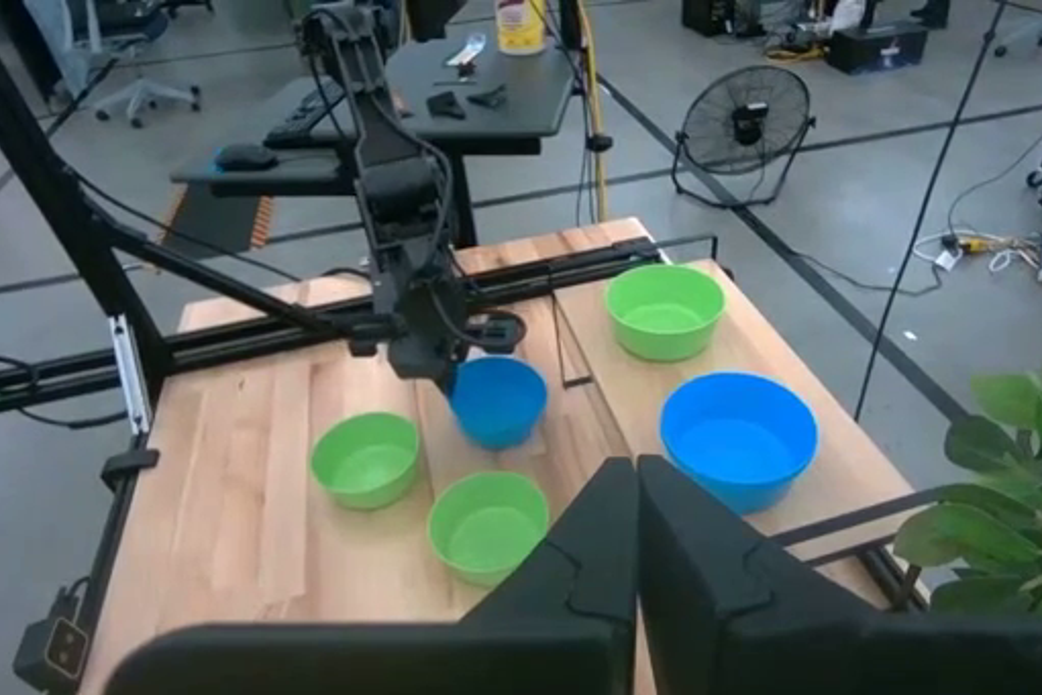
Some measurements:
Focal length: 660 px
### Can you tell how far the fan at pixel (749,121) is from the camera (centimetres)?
282.9 centimetres

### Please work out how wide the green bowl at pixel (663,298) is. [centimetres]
11.5 centimetres

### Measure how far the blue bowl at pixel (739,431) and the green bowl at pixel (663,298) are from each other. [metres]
0.200 metres

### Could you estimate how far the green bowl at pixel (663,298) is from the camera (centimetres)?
70.3 centimetres

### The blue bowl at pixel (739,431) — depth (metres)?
0.554 metres

